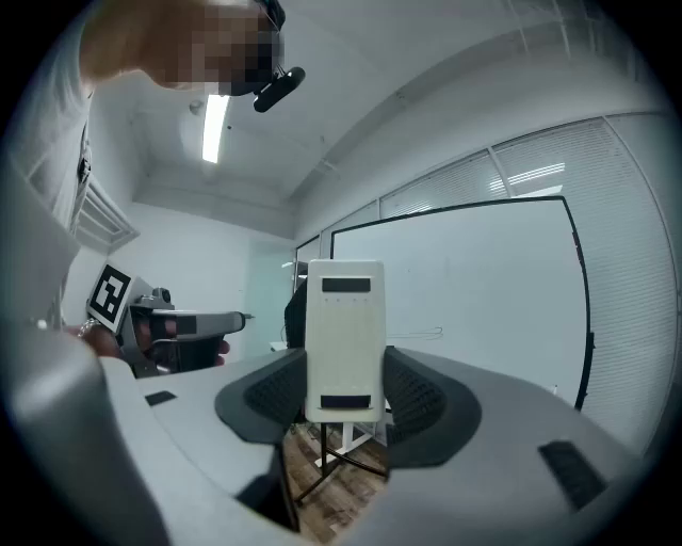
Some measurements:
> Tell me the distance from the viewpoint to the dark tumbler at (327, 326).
I can't tell, because I don't see any dark tumbler.
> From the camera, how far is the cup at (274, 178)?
No cup in view, so I can't say.
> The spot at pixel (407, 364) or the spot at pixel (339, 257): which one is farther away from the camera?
The spot at pixel (339, 257)
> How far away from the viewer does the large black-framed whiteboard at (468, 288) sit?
19.7 inches
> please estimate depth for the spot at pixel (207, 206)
78.2 inches
